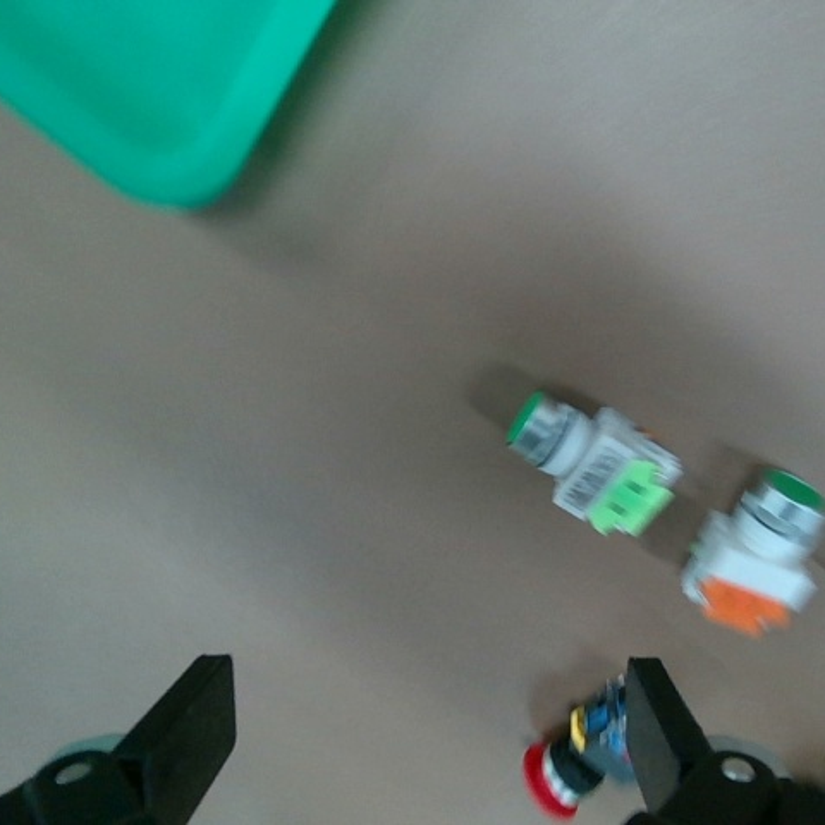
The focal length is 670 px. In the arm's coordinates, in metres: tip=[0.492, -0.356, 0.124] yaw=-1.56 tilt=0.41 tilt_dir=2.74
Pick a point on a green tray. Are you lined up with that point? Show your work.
Green tray: at (157, 90)
Going straight down, the gripper lands at: (502, 426)
Gap right in the picture ≈ -0.128 m
Gap up in the picture ≈ 0.131 m
Picture right, in the arm's axes = (cos(yaw), sin(yaw)) = (cos(-1.56), sin(-1.56)) = (0.011, -1.000)
Picture up, in the arm's axes = (-sin(yaw), cos(yaw)) = (1.000, 0.011)
Move = gap right × picture right + gap up × picture up = -0.128 × (0.011, -1.000) + 0.131 × (1.000, 0.011) = (0.130, 0.129) m
New position = tip + move = (0.492, -0.356) + (0.130, 0.129) = (0.622, -0.227) m
Distance to move = √(0.130² + 0.129²) = 0.183 m
Lined up (within 0.02 m)? 0.183 ≥ 0.02, so no
